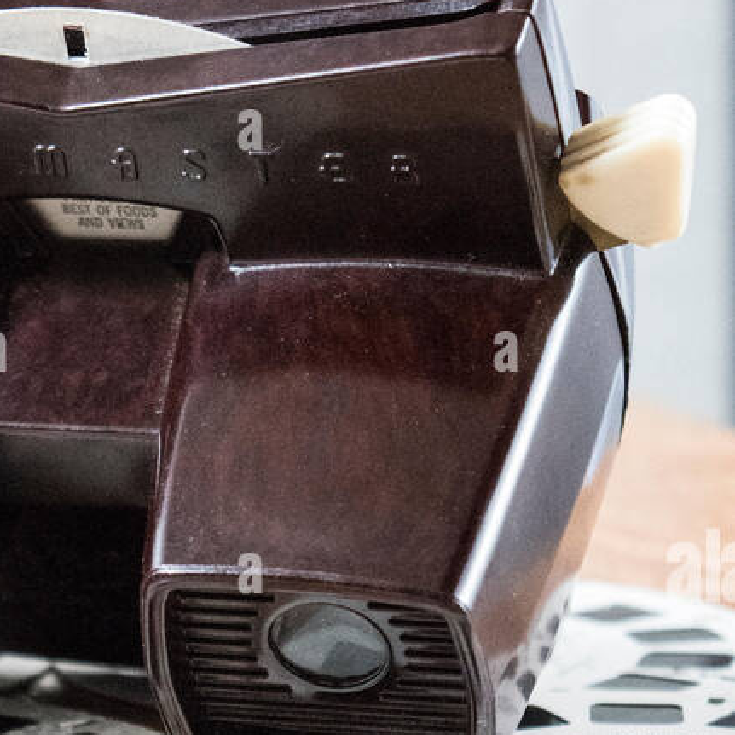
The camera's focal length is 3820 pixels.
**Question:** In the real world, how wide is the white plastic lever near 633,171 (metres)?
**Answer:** 0.015 m

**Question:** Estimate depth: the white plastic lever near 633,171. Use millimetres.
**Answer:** 421 mm

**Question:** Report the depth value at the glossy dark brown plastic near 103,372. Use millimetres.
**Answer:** 441 mm

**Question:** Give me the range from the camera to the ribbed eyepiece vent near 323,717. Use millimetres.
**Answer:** 436 mm

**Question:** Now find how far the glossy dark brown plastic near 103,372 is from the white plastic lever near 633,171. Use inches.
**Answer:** 2.5 in

